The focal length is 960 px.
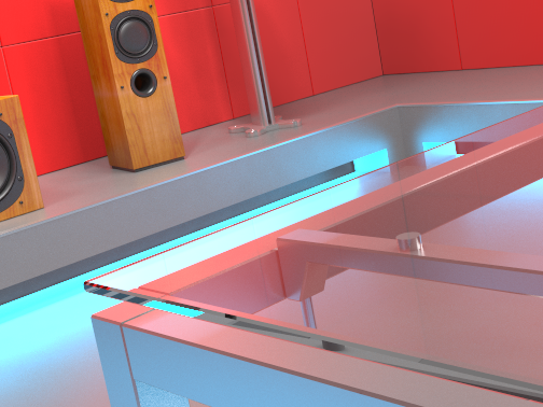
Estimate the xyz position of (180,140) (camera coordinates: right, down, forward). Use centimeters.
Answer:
(-32, -22, 338)

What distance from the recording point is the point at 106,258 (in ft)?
10.4

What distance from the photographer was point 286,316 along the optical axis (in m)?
0.32

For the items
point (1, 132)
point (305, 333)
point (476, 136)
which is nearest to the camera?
point (305, 333)

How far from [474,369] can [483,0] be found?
422 cm

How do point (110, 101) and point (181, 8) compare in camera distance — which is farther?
point (181, 8)

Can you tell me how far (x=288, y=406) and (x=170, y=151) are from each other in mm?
3082

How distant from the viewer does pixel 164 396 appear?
40 centimetres

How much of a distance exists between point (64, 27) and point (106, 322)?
3420 mm

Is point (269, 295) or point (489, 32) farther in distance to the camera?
point (489, 32)

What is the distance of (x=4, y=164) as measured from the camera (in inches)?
113

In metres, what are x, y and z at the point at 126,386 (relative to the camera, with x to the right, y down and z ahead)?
(-0.06, 0.08, 0.40)

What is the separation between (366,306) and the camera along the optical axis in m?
0.31

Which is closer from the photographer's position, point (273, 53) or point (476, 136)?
point (476, 136)

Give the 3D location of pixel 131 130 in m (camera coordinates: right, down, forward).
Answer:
(-0.48, -0.25, 3.28)

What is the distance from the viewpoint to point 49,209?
9.64ft

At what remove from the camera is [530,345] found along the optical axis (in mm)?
260

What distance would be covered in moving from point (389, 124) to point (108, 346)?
3387mm

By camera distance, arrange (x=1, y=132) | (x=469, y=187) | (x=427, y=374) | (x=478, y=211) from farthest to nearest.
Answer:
(x=1, y=132) > (x=469, y=187) > (x=478, y=211) > (x=427, y=374)

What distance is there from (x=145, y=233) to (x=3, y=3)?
1.12 meters

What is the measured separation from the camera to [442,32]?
449cm

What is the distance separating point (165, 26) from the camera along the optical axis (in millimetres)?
3962

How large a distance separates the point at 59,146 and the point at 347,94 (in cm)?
138
